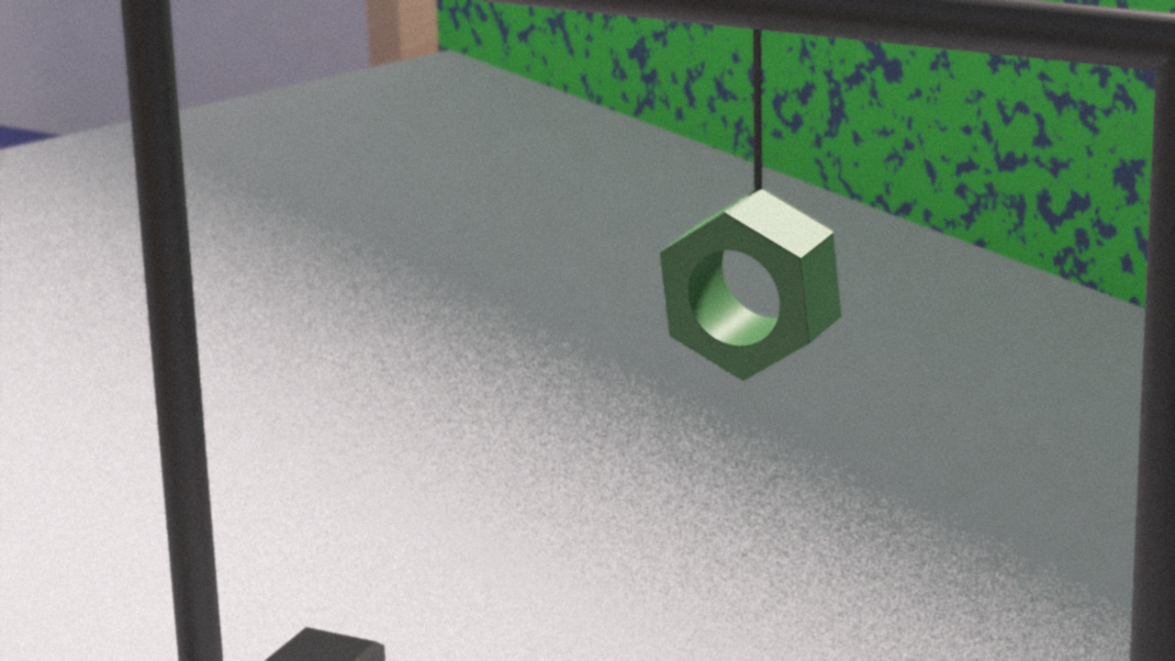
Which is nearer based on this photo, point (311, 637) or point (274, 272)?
point (311, 637)

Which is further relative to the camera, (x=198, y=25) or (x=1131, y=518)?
(x=198, y=25)

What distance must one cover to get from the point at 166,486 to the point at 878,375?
15.77 inches

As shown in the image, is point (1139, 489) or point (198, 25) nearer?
point (1139, 489)

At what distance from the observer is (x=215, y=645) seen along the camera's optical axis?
0.871m

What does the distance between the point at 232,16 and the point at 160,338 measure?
2992 mm

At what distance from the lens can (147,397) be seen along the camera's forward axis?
1173 mm

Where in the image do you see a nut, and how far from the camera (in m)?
(789, 265), 0.720 m

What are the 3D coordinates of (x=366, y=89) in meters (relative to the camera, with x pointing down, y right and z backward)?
(-0.127, -0.116, -1.560)

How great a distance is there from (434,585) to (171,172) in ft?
0.793

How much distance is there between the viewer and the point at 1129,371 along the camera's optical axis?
117.0 centimetres

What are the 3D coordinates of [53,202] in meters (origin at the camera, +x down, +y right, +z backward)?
(-0.060, -0.252, -1.401)

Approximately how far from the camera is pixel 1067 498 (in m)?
1.061

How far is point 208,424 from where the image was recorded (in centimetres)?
114.6

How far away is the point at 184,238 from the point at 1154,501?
28.1 cm

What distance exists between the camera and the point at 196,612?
864 millimetres

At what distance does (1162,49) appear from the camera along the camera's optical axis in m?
0.674

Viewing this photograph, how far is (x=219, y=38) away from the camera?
12.474 ft
